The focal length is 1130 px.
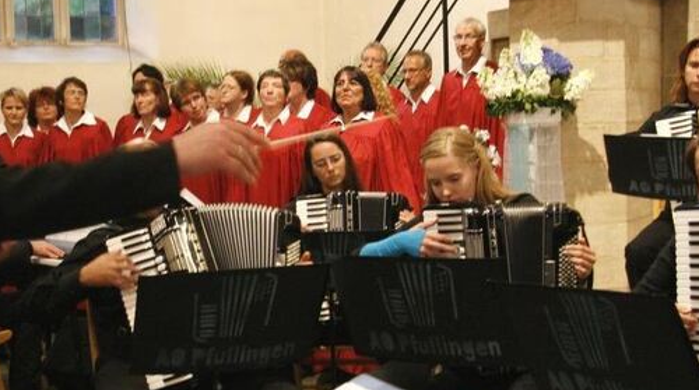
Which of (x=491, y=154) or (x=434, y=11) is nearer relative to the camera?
(x=491, y=154)

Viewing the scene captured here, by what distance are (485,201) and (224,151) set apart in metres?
2.63

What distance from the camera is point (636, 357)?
9.20 ft

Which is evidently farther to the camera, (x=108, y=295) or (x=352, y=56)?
(x=352, y=56)

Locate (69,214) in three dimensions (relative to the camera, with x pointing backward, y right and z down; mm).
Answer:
(-1411, -350, 24)

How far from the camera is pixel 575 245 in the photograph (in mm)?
3745

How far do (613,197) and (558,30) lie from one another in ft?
3.58

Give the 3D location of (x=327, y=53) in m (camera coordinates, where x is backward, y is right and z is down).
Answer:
(-12.98, -0.25, -1.63)

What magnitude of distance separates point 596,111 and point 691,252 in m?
3.85

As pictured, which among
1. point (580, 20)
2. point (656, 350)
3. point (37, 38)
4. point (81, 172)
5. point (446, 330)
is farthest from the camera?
point (37, 38)

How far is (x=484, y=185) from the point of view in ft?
13.3

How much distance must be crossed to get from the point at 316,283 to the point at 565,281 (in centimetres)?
83

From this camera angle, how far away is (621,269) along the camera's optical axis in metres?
7.00

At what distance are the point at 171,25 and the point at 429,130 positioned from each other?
5415 mm

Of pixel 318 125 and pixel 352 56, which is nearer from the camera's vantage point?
pixel 318 125

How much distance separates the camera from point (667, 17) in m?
7.26

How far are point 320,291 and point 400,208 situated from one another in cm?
144

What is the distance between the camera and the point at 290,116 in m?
7.23

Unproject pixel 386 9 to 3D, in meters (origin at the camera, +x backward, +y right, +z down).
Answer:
(-11.81, 0.39, -1.96)

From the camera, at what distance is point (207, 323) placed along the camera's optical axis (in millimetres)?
3492

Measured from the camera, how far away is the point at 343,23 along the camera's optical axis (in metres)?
12.7

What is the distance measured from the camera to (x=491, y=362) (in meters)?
3.46

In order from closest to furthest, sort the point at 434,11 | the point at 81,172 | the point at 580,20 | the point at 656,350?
the point at 81,172
the point at 656,350
the point at 580,20
the point at 434,11
